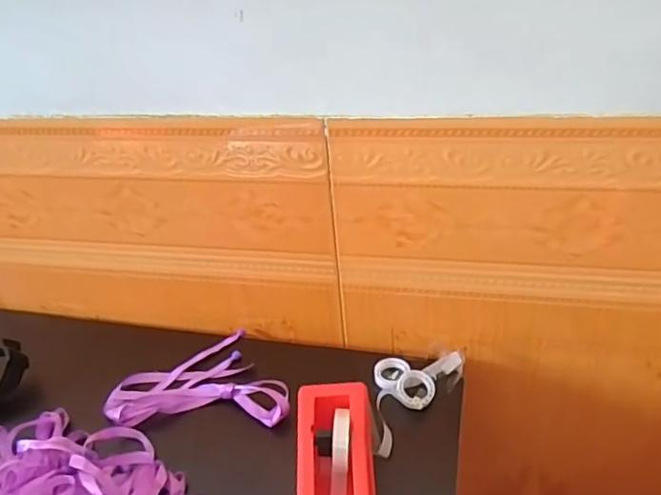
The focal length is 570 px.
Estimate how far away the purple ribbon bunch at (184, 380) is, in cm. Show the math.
Edges: (103, 406), (290, 407)
True span ≈ 19.5 cm
Apparent span = √((290 - 103)² + (407 - 406)²) = 187 px
Distance = focal length × true span / apparent span = 570 × 19.5 / 187 = 59.4 cm
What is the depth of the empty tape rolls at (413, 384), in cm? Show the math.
Edges: (374, 381), (462, 373)
True span ≈ 8.9 cm
Apparent span = √((462 - 374)² + (381 - 373)²) = 88 px
Distance = focal length × true span / apparent span = 570 × 8.9 / 88 = 57.6 cm
